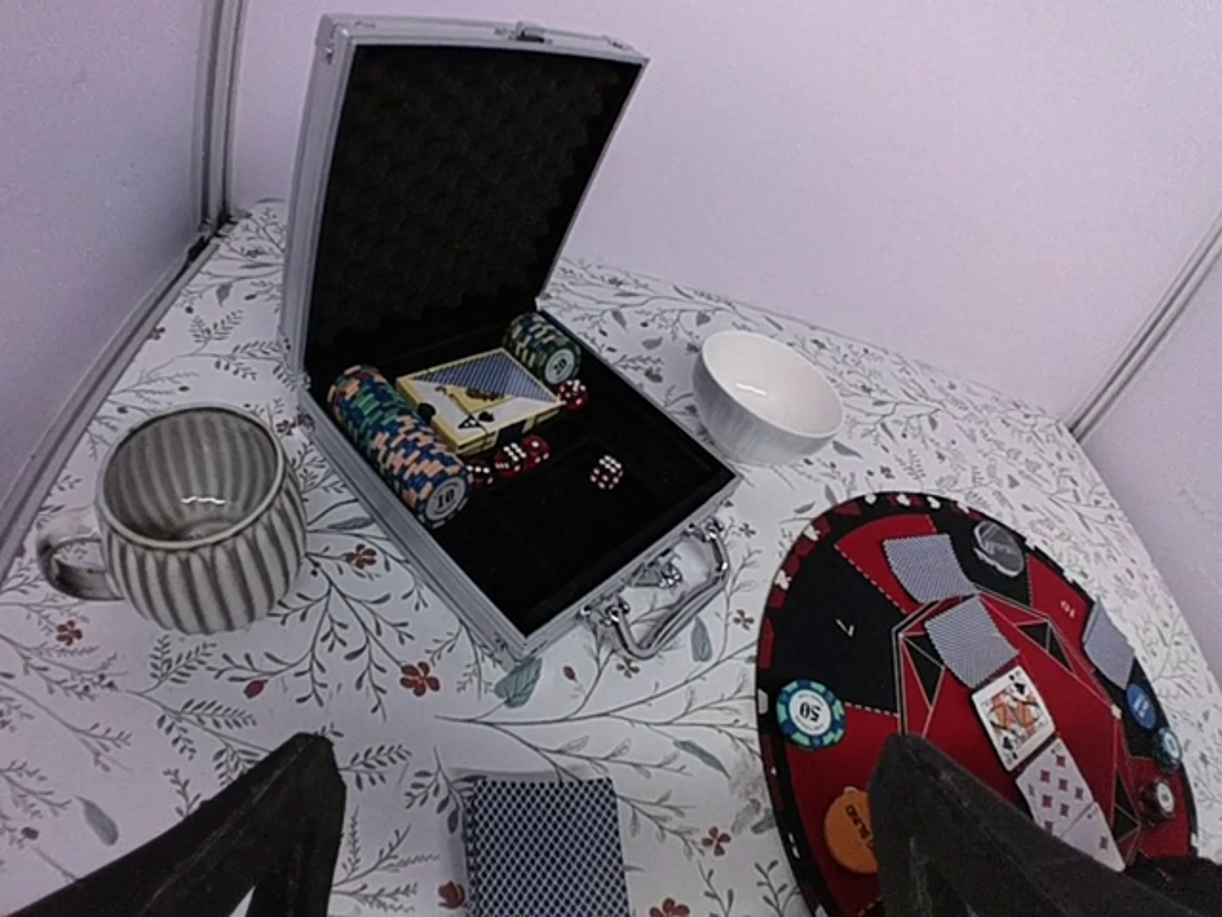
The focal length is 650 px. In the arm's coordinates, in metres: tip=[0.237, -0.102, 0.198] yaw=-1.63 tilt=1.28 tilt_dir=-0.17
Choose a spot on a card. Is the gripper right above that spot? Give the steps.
Card: at (1012, 711)
Where the gripper would land: (452, 900)
Error right in the image ≈ 0.377 m
Error up in the image ≈ 0.115 m
Image right, in the arm's axes = (cos(yaw), sin(yaw)) = (cos(-1.63), sin(-1.63)) = (-0.059, -0.998)
Image up, in the arm's axes = (-sin(yaw), cos(yaw)) = (0.998, -0.059)
Move = error right × image right + error up × image up = 0.377 × (-0.059, -0.998) + 0.115 × (0.998, -0.059) = (0.093, -0.383) m
Target = tip + move = (0.237, -0.102) + (0.093, -0.383) = (0.330, -0.485) m
Length of the move = √(0.093² + (-0.383)²) = 0.394 m
Lined up (within 0.02 m)? 0.394 ≥ 0.02, so no
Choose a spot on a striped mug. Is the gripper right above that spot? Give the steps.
Striped mug: at (197, 516)
Where the gripper would land: (452, 900)
Error right in the image ≈ -0.156 m
Error up in the image ≈ 0.150 m
Image right, in the arm's axes = (cos(yaw), sin(yaw)) = (cos(-1.63), sin(-1.63)) = (-0.059, -0.998)
Image up, in the arm's axes = (-sin(yaw), cos(yaw)) = (0.998, -0.059)
Move = error right × image right + error up × image up = -0.156 × (-0.059, -0.998) + 0.150 × (0.998, -0.059) = (0.159, 0.147) m
Target = tip + move = (0.237, -0.102) + (0.159, 0.147) = (0.396, 0.045) m
Length of the move = √(0.159² + 0.147²) = 0.217 m
Lined up (within 0.02 m)? 0.217 ≥ 0.02, so no
